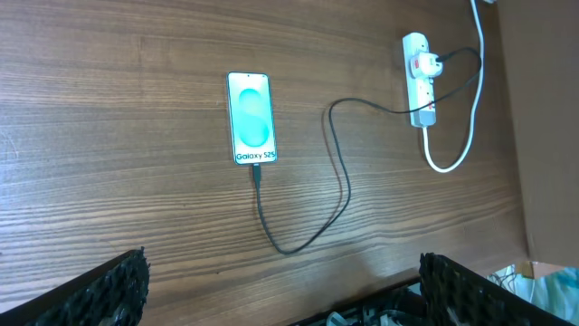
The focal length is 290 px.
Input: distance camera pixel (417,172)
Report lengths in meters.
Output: ~0.640 m
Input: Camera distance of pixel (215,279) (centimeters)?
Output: ~42.7 cm
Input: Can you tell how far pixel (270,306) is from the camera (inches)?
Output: ~18.1 in
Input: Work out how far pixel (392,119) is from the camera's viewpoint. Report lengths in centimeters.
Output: ~61.8 cm
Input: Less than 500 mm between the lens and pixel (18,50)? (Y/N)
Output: Y
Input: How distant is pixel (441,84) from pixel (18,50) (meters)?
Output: ~0.779 m
